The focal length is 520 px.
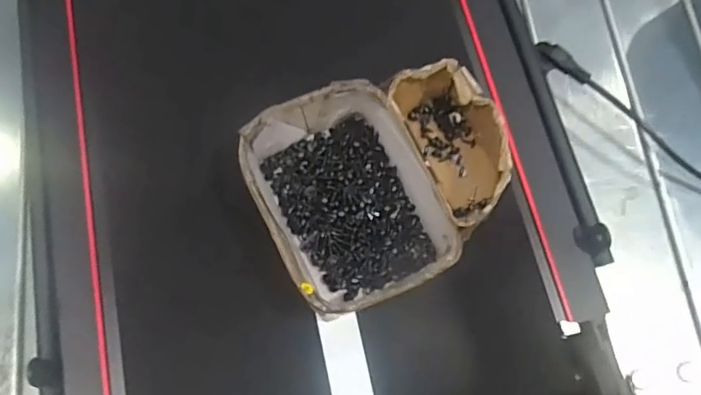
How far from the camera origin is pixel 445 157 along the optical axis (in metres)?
0.50

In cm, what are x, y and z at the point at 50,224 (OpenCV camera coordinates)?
(-28.7, 2.6, 49.5)

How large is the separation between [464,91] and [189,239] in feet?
0.96

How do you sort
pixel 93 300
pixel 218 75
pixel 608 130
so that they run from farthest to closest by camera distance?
pixel 608 130 > pixel 218 75 > pixel 93 300

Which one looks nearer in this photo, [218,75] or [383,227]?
[383,227]

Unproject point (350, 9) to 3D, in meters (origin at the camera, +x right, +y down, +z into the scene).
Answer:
(0.000, -0.229, 0.628)

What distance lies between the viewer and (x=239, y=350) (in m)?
0.51

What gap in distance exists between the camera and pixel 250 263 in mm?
521

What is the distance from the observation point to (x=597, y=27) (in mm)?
647

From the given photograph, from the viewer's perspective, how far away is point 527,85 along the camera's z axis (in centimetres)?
53.6

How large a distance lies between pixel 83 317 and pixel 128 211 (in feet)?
0.34

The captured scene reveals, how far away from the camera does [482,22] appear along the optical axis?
0.56m

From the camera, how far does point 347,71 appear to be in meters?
0.63

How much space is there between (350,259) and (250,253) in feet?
0.36

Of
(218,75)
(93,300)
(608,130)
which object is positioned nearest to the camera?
(93,300)

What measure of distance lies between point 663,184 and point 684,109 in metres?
0.10

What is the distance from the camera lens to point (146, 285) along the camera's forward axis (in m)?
0.48

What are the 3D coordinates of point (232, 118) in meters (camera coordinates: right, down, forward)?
(-0.122, -0.082, 0.536)

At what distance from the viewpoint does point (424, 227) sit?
1.586ft

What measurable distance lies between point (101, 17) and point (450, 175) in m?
0.41

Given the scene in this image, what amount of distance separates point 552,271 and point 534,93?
184 millimetres

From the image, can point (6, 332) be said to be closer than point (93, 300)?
No

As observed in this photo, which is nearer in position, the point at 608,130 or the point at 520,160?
the point at 520,160
